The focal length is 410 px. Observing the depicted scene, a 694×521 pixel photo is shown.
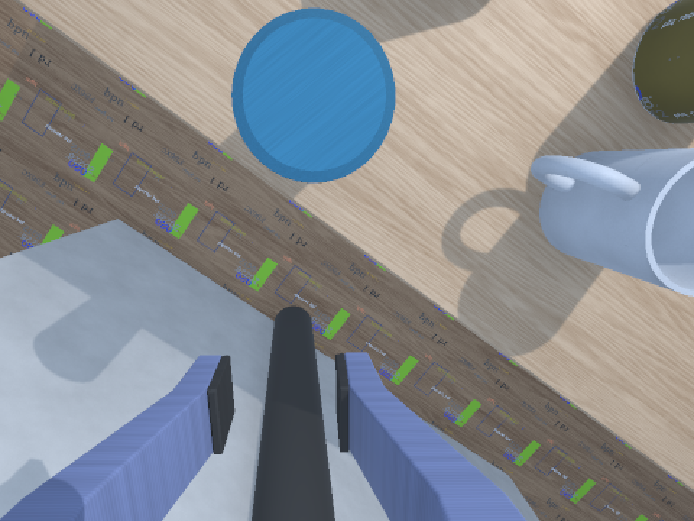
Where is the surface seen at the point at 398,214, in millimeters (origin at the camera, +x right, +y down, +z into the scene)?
(34, -30, 278)

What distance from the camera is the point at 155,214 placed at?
86.6 cm

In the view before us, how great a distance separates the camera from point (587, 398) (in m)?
0.332

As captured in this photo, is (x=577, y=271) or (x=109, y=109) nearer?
(x=577, y=271)

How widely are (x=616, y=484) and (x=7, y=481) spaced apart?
1.411 m

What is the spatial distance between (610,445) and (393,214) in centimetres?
122.2

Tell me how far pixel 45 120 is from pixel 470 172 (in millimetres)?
900

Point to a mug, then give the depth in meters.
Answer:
[690,223], 0.262 meters

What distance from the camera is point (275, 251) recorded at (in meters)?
0.920

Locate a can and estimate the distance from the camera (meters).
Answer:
[313, 96], 0.128 meters

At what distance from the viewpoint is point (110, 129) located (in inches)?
32.04

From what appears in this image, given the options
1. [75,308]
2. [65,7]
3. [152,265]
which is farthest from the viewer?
[152,265]

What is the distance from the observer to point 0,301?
43.7 centimetres

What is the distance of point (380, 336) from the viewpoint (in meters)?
1.002

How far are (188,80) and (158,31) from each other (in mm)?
31

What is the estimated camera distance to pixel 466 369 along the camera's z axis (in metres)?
1.053

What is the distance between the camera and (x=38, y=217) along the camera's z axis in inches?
32.84

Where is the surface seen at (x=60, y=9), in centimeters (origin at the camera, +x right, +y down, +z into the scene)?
(-16.6, -14.5, 22.3)
